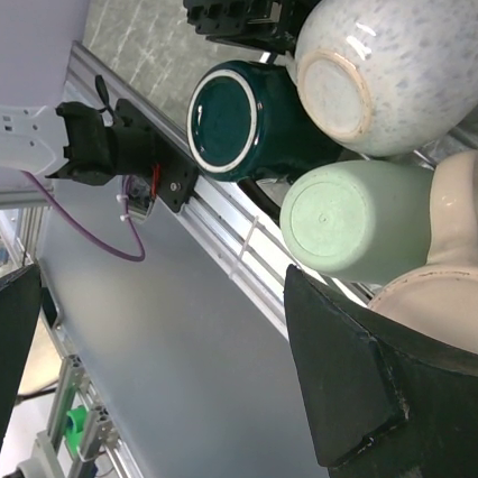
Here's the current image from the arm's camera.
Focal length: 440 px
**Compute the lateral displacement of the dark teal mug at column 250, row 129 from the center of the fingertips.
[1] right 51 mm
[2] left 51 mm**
1

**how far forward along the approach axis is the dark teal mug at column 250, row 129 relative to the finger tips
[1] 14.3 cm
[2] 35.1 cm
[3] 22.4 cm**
1

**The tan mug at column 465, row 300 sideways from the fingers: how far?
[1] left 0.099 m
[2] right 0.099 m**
2

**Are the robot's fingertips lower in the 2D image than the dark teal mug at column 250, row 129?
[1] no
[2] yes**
2

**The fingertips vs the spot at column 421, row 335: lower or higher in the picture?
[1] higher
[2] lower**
1

